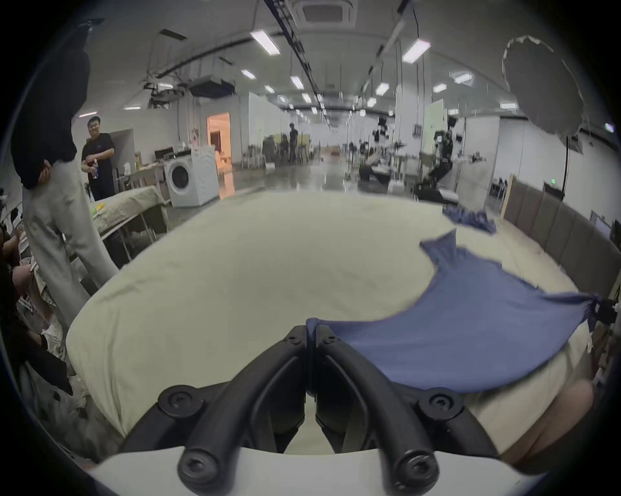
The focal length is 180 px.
I want to know how far the spot at pixel <212, 241> is from the camera. Answer in meters.
approx. 0.499m
I want to know how far the spot at pixel <246, 185> is from the camera. Answer in meters.
approx. 3.544m
Is the separation between the spot at pixel <466, 204> and the camera under 1.2m? Reply YES or NO.
NO
Which of the two, the spot at pixel <351, 294> or the spot at pixel <392, 203>, is further from the camera?
the spot at pixel <392, 203>
is the camera less than 0.86m away from the spot at pixel <399, 283>
Reply YES or NO.
YES
